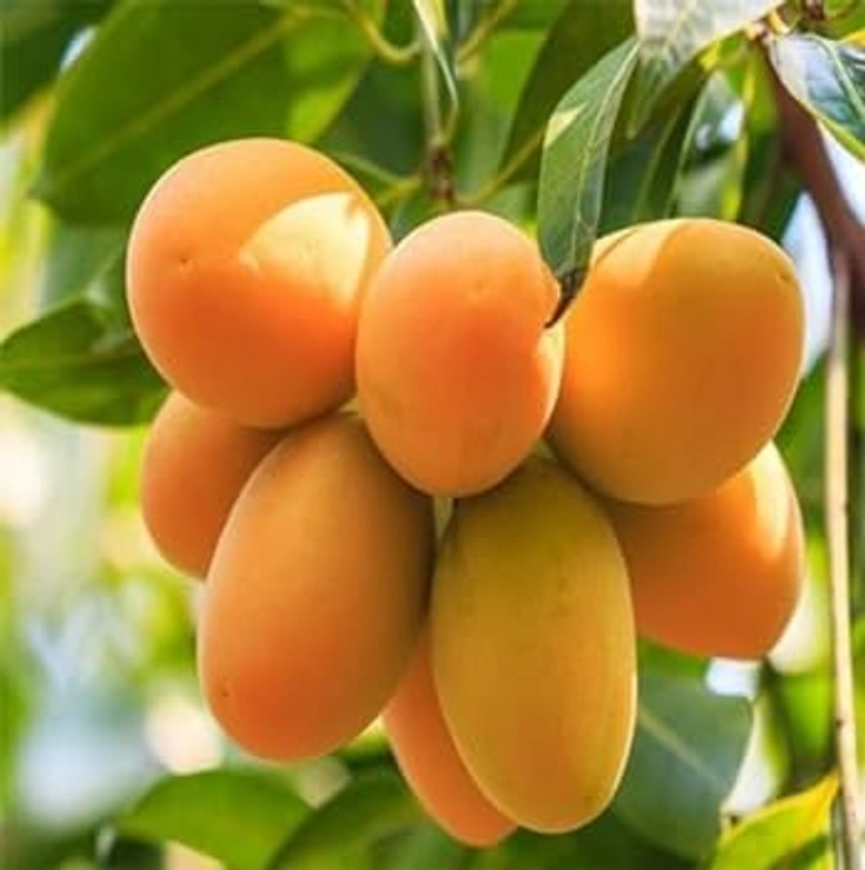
Prompt: depth of the green leaf seen at x=578, y=164
Answer in a sentence.
Response: It's roughly 74.6 cm from the lens.

Prompt: The mango cluster is less than 130 cm from camera, true?
Response: Yes.

Prompt: the depth at the ripe mango seen at x=536, y=648? Tell me briefly.
Response: About 74.3 cm from the camera.

Prompt: If I'm looking through this camera, how far away is the spot at pixel x=301, y=671? Answer in a sentence.
Response: That's 75.0 cm.

Prompt: Guess how far the spot at pixel x=597, y=259 is from the lens. Tell me briefly.
Response: Estimated at 75.8 cm.

Prompt: Can you estimate how far the mango cluster seen at x=455, y=443 is from the green leaf seen at x=578, y=164? Answer in a sentence.
Response: I get 6.0 cm.

Prompt: Kindly provide the distance between the spot at pixel x=301, y=671 and the ripe mango seen at x=536, y=648. Tell me briefly.
Response: About 4.7 cm apart.

Prompt: Work out how far the spot at pixel x=544, y=363 is from the spot at pixel x=597, y=259. Tell me briefly.
Response: Roughly 3.2 cm in a straight line.

